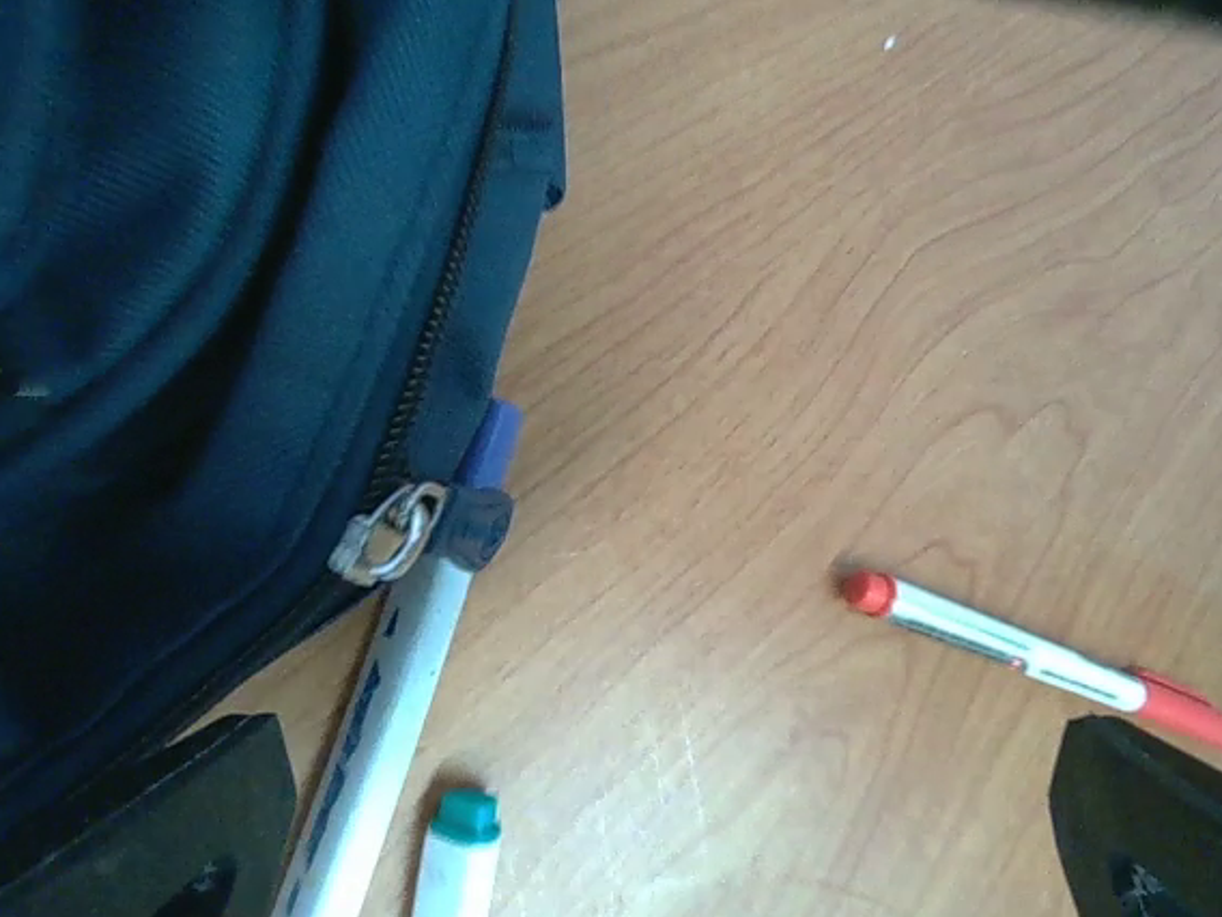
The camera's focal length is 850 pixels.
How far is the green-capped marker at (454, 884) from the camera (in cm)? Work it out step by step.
Actual size ≈ 1.3 cm
Edge pixels: (416, 878), (491, 890)
Apparent size = √((491 - 416)² + (890 - 878)²) = 76 px
Depth = focal length × actual size / apparent size = 850 × 1.3 / 76 = 14.5 cm
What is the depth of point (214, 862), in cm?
7.9
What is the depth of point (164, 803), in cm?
7.2
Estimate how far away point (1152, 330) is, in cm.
26.1
